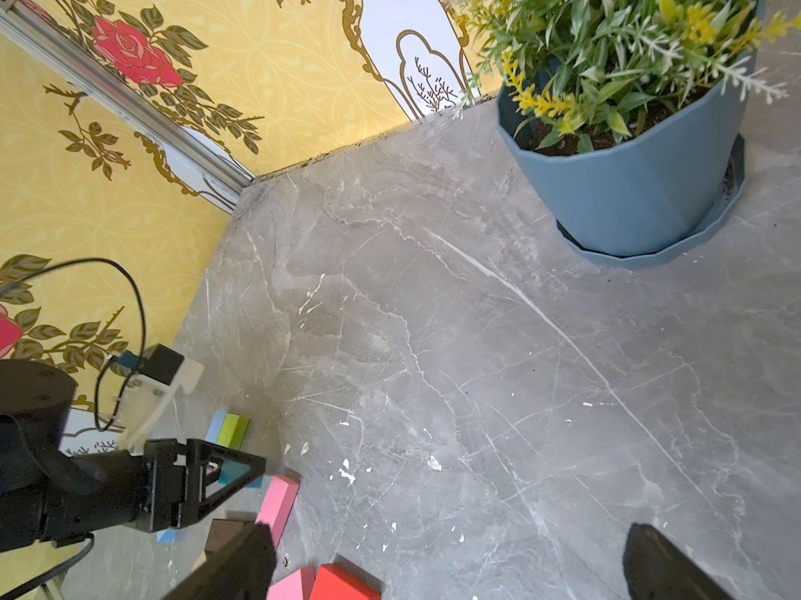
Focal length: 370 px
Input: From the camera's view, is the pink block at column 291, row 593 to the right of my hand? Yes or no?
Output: no
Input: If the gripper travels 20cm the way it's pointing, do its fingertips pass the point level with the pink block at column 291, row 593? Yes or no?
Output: yes
